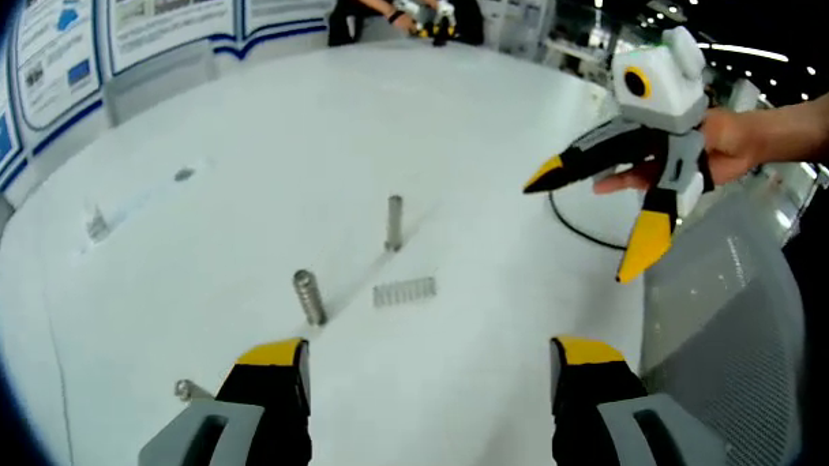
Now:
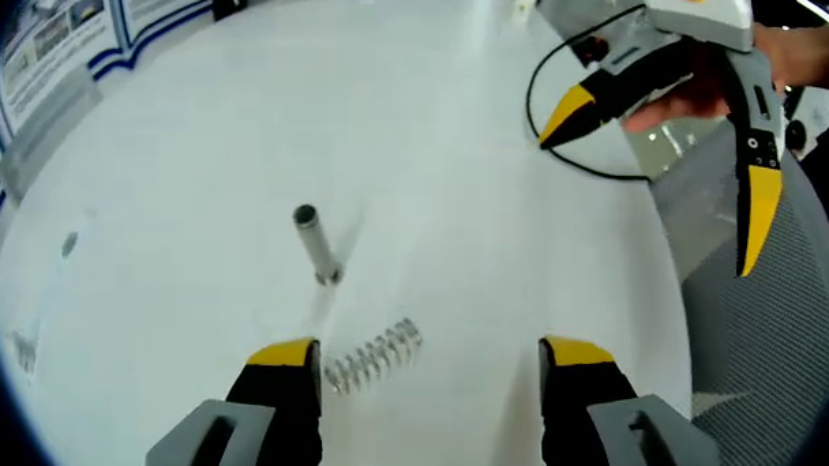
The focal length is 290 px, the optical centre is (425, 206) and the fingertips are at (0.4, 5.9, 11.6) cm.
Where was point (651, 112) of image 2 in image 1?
[610, 181]
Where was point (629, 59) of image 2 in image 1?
[597, 139]
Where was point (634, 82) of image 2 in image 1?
[599, 156]
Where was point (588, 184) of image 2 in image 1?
[580, 245]
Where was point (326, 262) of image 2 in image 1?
[395, 236]
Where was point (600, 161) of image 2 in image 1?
[598, 231]
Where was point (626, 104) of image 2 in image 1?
[590, 172]
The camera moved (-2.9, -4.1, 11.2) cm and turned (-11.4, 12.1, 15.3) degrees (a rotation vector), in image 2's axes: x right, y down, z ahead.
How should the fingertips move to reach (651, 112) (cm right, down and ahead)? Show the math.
In image 1: (610, 181)
Lens distortion: too large to triangulate
Depth ≈ 14.9 cm
Right of the camera ≈ 15.8 cm
Down from the camera ≈ -6.6 cm
From the fingertips = (right, down, depth) - fingertips = (15.8, -6.6, 14.9) - (0.4, 5.9, 11.6) = (15.4, -12.5, 3.3) cm
Between the fingers? no
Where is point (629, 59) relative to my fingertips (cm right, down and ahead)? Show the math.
In image 1: (597, 139)
Lens distortion: too large to triangulate
Depth ≈ 13.2 cm
Right of the camera ≈ 12.9 cm
Down from the camera ≈ -9.4 cm
From the fingertips = (right, down, depth) - fingertips = (12.9, -9.4, 13.2) - (0.4, 5.9, 11.6) = (12.5, -15.3, 1.6) cm
Between the fingers? no
